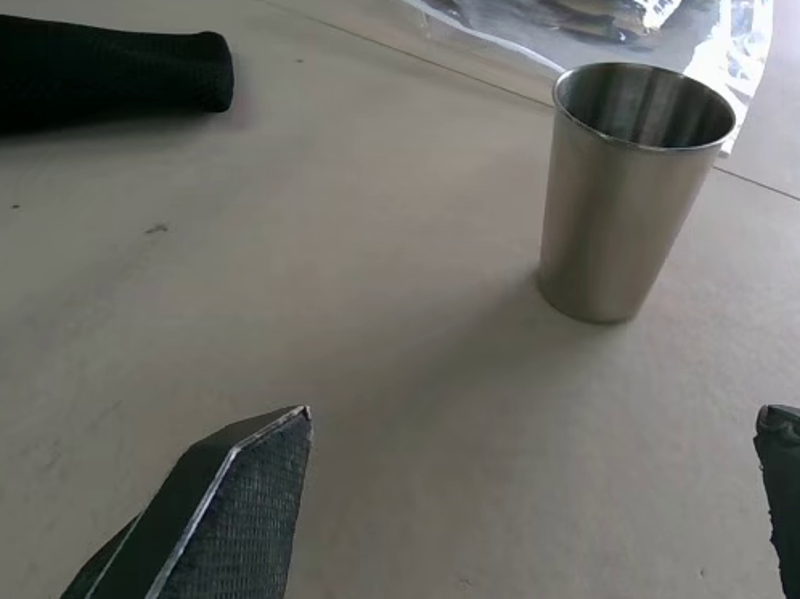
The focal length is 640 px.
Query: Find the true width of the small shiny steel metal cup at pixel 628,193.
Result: 2 inches
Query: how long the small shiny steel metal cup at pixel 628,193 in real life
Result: 4 inches
